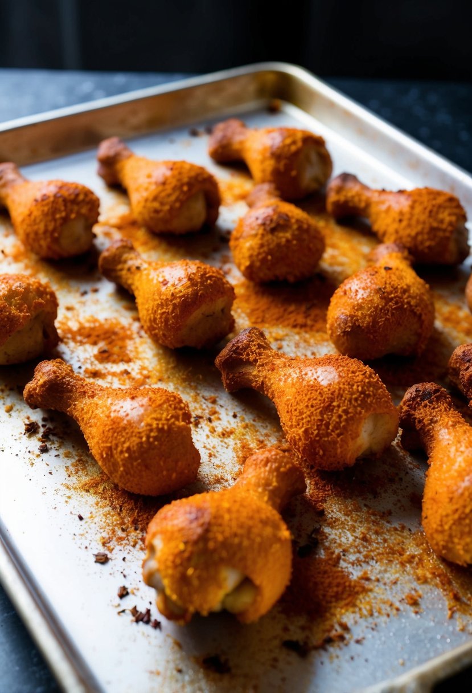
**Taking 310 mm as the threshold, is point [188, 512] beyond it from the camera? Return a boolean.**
True

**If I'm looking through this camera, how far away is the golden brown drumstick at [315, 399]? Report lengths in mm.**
678 mm.

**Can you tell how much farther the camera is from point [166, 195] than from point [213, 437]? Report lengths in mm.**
119 mm.

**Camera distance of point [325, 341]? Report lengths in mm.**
774 mm.

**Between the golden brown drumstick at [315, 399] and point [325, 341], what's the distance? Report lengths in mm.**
102 mm.

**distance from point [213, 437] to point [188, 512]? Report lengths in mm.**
108 mm.

